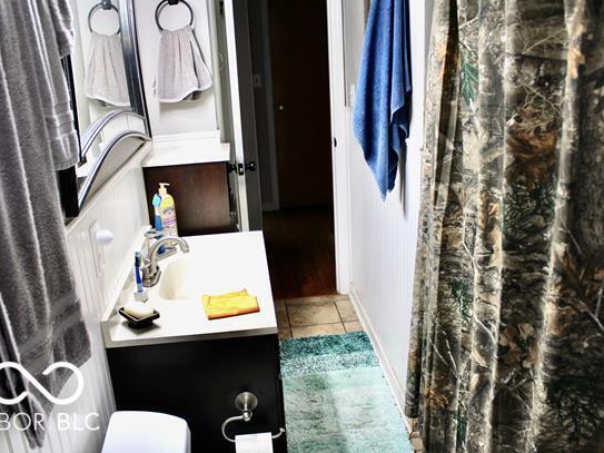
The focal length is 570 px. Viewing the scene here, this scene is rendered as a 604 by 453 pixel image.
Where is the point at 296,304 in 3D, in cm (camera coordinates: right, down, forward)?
(-3, 43, 320)

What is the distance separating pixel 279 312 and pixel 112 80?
1.66 m

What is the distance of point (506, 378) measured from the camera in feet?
3.41

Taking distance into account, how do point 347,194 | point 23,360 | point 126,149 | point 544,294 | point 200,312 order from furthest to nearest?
point 347,194 > point 126,149 > point 200,312 > point 544,294 > point 23,360

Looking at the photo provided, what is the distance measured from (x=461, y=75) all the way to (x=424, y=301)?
59 cm

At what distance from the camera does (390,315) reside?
7.62ft

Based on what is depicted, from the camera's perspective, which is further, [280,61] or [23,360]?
[280,61]

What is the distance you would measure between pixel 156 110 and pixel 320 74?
2.41 metres

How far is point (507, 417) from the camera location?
42.2 inches

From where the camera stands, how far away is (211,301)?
5.29ft

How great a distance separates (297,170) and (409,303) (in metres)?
3.00

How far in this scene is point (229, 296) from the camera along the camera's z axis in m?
1.63

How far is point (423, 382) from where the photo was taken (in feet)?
4.95

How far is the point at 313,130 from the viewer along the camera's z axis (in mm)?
4776

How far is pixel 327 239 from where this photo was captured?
13.9 ft

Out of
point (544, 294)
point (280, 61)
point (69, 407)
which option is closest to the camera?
point (544, 294)

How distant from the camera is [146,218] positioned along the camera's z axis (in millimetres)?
2207

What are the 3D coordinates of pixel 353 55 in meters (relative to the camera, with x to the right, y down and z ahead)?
(0.23, -0.75, 2.52)

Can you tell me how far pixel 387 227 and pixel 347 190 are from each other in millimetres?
842

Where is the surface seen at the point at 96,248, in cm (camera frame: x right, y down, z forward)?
(-54, 6, 148)

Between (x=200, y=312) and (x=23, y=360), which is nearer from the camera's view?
(x=23, y=360)

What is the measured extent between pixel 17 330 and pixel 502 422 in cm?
85

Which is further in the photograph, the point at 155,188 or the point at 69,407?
the point at 155,188
